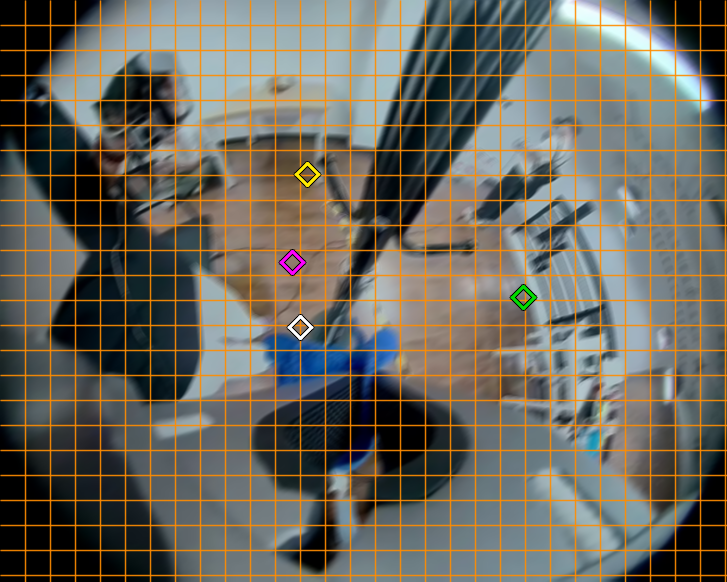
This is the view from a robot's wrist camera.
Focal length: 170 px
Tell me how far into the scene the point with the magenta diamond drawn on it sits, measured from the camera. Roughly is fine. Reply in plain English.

From the lens, the point with the magenta diamond drawn on it is about 1.2 m away.

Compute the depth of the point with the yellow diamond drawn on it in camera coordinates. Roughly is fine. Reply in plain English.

Relative to the camera, the point with the yellow diamond drawn on it sits at a depth of 1.6 m.

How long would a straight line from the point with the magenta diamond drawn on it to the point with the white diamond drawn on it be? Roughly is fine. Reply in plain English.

In the real scene, the point with the magenta diamond drawn on it and the point with the white diamond drawn on it are separated by 0.5 m, point to point.

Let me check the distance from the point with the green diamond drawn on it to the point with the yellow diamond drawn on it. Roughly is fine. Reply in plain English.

Taking depth into account, the point with the green diamond drawn on it and the point with the yellow diamond drawn on it are 3.1 m apart.

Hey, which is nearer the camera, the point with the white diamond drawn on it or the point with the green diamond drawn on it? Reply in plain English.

The nearer to the camera, of the point with the white diamond drawn on it and the point with the green diamond drawn on it, is the point with the white diamond drawn on it.

